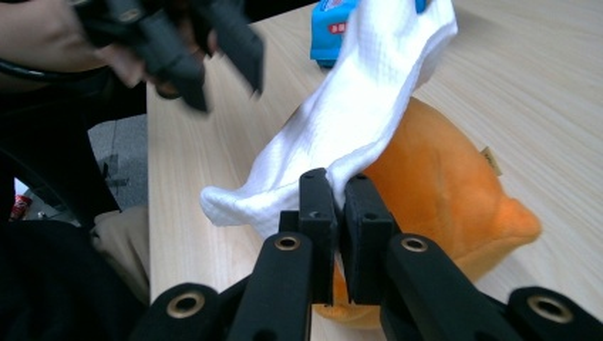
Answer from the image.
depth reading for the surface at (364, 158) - 99 millimetres
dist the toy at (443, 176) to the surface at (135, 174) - 1511 millimetres
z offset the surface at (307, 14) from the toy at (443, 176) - 381 millimetres
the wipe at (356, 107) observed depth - 116 millimetres
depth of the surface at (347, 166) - 98 millimetres
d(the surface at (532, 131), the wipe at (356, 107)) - 227 millimetres
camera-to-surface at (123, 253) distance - 346 millimetres
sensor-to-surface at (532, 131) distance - 260 millimetres
